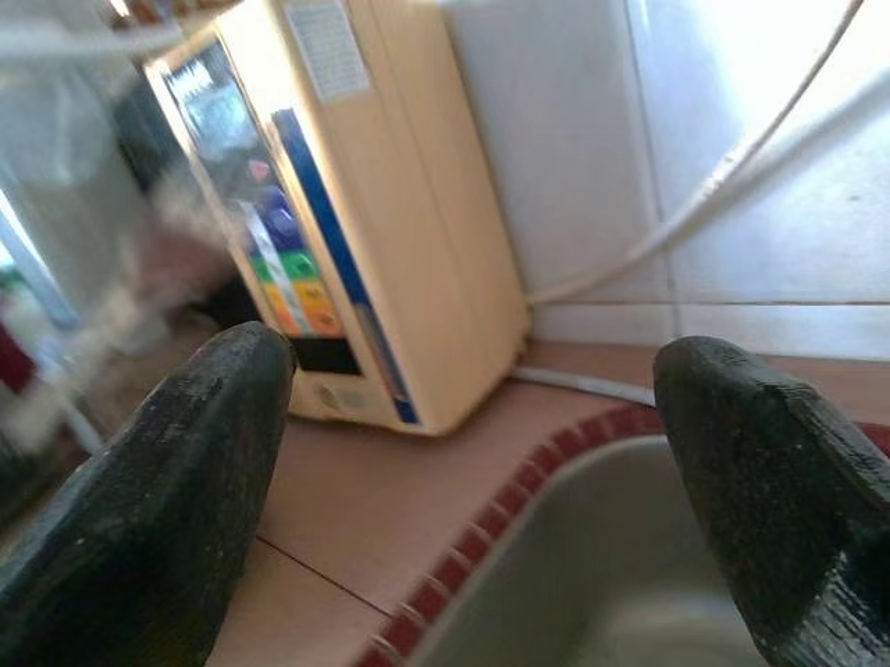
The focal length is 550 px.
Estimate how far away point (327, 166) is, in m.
0.309
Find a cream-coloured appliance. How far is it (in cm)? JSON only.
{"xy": [320, 117], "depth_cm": 30.2}
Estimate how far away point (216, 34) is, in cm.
30.9
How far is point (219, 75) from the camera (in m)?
0.324
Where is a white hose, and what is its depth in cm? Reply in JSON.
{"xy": [748, 146], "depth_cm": 31.5}
